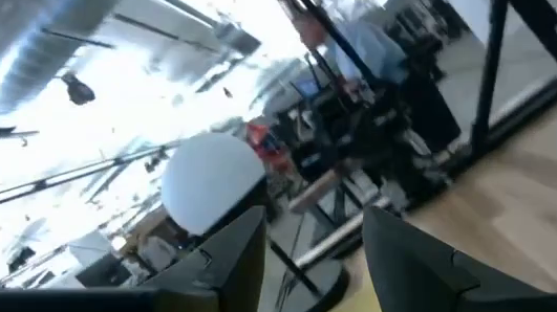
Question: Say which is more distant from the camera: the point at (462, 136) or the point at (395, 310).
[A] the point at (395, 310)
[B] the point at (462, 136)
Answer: [B] the point at (462, 136)

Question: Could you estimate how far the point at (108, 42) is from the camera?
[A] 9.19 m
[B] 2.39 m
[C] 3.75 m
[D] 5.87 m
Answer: [C] 3.75 m

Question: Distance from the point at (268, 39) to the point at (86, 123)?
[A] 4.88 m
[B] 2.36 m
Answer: [B] 2.36 m

